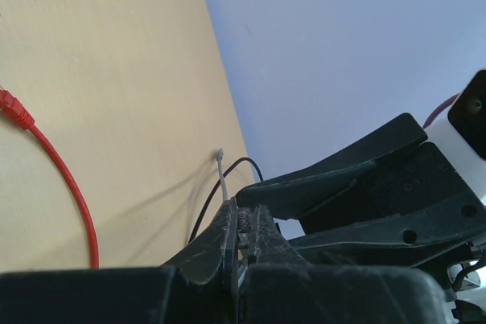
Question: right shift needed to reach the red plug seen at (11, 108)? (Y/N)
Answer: N

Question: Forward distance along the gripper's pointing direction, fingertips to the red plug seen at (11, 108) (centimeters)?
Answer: 9.9

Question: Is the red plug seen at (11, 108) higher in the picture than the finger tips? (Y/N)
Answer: Y

